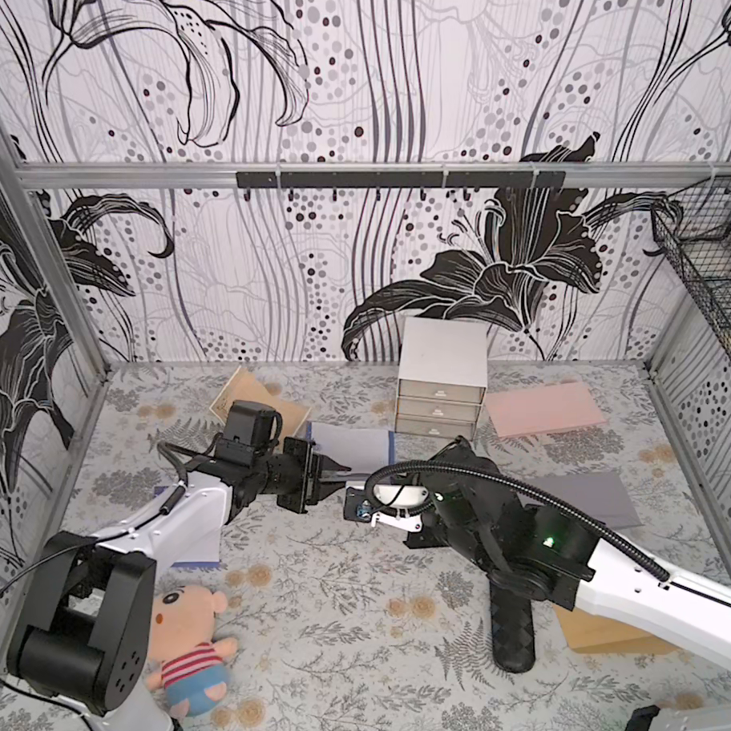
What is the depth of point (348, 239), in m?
1.052
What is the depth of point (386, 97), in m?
0.867
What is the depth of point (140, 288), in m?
1.121
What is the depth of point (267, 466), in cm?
76.7
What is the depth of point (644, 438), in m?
1.116
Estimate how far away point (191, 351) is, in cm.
124.3
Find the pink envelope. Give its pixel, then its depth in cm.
(546, 407), 116.1 cm
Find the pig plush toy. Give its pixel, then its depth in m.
(190, 676), 0.782 m
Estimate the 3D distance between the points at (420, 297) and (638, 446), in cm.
50.0
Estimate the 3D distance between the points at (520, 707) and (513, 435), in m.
0.484
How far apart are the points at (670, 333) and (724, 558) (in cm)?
45.8
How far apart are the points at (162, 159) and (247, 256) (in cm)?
21.3
